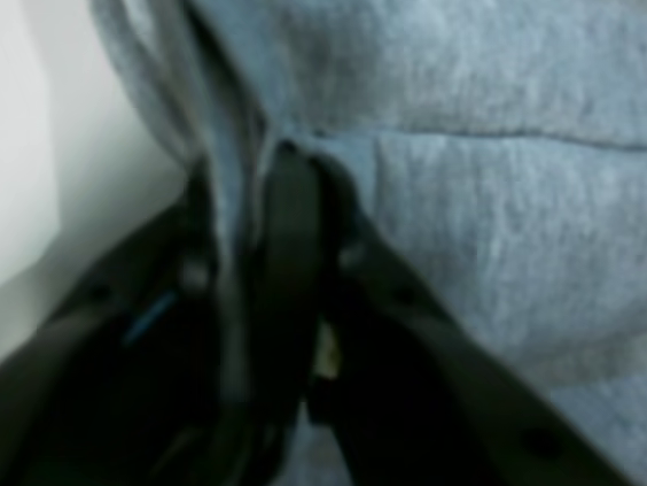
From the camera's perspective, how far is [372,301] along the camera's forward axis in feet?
0.285

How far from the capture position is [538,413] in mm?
70

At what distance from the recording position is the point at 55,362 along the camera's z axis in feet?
0.232

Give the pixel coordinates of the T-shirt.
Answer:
(554, 102)

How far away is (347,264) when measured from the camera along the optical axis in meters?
0.094

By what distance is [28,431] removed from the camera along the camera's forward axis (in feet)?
0.202

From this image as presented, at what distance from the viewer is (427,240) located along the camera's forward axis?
0.449 feet

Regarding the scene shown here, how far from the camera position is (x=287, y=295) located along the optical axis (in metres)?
0.095

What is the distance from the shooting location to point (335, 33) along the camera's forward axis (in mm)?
127
